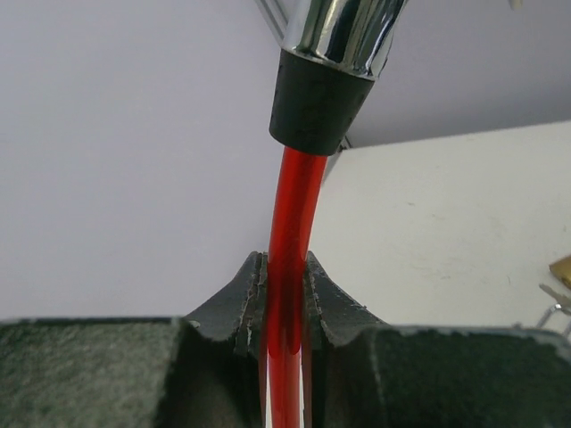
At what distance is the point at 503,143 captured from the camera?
0.535 m

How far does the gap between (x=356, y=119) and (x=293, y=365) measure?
682mm

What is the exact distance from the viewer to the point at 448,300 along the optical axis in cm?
41.2

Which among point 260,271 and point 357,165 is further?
point 357,165

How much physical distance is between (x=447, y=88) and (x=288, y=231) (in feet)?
1.976

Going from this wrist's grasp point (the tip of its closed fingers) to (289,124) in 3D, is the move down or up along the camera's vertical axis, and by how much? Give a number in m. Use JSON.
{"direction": "up", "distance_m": 0.040}

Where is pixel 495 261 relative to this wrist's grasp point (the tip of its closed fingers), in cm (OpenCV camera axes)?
(25.0, 3.5, 26.5)

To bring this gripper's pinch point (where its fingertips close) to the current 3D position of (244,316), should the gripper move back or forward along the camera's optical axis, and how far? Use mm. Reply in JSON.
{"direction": "back", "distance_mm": 70}

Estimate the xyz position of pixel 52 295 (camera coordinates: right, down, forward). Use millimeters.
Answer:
(-272, 91, 404)

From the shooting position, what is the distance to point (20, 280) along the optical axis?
1.254 feet

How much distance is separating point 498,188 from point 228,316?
513mm

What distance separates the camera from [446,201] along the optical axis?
51.7 cm

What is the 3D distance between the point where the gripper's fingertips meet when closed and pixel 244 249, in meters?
0.466

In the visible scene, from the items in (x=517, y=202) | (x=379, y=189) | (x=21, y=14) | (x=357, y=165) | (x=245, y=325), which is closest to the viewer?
(x=245, y=325)

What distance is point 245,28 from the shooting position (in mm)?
601

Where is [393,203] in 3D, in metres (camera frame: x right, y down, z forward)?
(0.176, -0.022, 0.571)

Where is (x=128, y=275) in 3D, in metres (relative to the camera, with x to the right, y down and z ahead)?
(-0.211, 0.078, 0.466)

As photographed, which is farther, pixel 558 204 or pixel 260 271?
pixel 558 204

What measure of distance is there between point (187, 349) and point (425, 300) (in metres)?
0.439

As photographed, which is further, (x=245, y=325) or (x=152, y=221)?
(x=152, y=221)

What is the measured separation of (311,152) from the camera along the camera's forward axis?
8.5 centimetres

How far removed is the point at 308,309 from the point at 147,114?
0.472 meters

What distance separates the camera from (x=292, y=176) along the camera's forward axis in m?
0.091

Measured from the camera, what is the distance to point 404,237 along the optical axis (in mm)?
511

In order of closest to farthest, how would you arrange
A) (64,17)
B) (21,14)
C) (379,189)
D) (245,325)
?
(245,325) < (21,14) < (64,17) < (379,189)

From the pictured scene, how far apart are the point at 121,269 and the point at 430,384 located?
0.490m

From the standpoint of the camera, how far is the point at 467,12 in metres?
0.496
